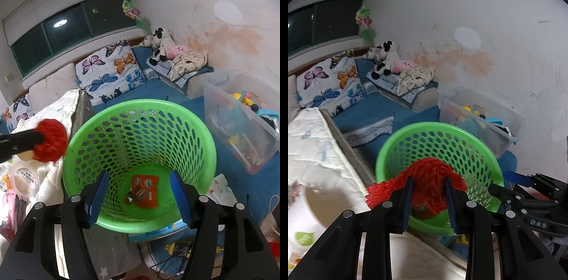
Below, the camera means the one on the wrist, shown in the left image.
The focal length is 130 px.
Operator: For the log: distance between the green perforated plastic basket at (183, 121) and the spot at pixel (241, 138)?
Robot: about 299 mm
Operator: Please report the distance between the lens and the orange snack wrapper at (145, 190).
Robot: about 380 mm
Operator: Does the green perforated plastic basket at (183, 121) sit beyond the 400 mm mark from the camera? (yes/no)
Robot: no
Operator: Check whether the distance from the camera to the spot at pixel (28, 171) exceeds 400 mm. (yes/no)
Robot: no
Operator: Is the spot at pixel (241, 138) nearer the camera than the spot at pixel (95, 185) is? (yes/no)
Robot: no
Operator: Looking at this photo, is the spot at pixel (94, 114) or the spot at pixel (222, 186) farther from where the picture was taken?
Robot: the spot at pixel (94, 114)
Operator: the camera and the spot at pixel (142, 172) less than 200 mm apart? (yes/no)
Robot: no
